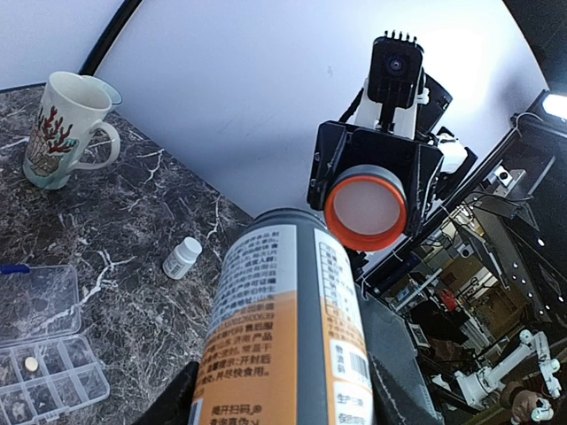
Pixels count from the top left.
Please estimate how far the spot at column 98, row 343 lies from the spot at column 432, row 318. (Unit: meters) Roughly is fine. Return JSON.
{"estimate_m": 3.73}
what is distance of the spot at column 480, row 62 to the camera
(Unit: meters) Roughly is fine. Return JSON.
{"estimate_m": 0.63}
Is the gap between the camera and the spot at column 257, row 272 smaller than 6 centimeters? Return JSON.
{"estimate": false}
